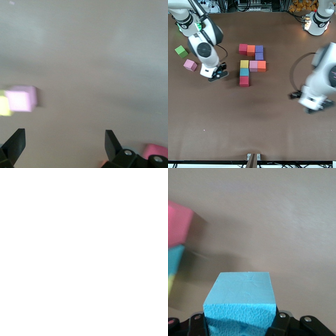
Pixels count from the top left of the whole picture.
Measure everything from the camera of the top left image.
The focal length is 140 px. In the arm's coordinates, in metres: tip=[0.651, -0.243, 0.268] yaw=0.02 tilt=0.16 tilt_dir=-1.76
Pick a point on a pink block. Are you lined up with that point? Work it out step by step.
Pink block: at (22, 99)
Spot straight below the gripper: (73, 83)
Gap right in the picture ≈ -0.145 m
Gap up in the picture ≈ -0.029 m
Picture right, in the arm's axes = (cos(yaw), sin(yaw)) = (cos(0.02), sin(0.02)) = (1.000, 0.020)
Picture up, in the arm's axes = (-sin(yaw), cos(yaw)) = (-0.020, 1.000)
Move = gap right × picture right + gap up × picture up = -0.145 × (1.000, 0.020) + (-0.029) × (-0.020, 1.000) = (-0.144, -0.032) m
Target = tip + move = (0.651, -0.243) + (-0.144, -0.032) = (0.507, -0.275) m
Distance to move = √((-0.144)² + (-0.032)²) = 0.148 m
Lined up (within 0.02 m)? 0.148 ≥ 0.02, so no
